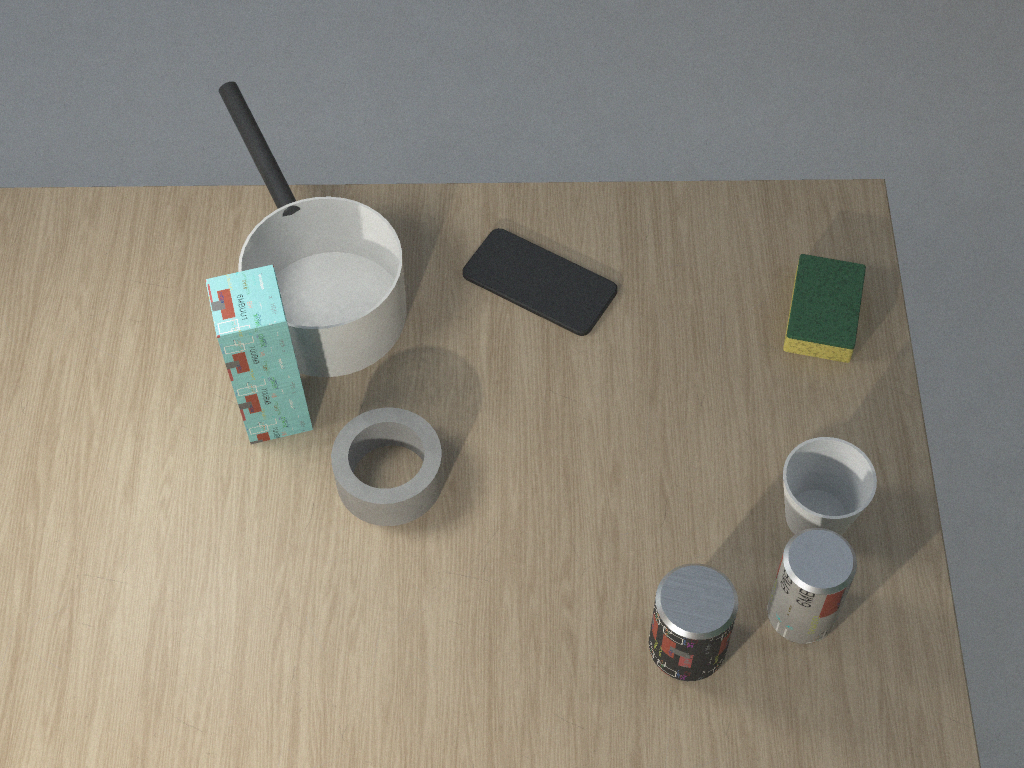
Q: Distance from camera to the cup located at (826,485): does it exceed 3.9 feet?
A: Yes.
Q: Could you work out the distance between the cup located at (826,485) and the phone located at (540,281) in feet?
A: Approx. 1.3 feet.
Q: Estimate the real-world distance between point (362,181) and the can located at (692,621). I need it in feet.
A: Approx. 4.7 feet.
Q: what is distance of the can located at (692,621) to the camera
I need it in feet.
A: Approx. 4.5 feet.
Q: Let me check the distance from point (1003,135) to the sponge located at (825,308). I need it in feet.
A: Approx. 3.9 feet.
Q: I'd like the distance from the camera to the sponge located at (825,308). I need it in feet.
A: Approx. 5.4 feet.
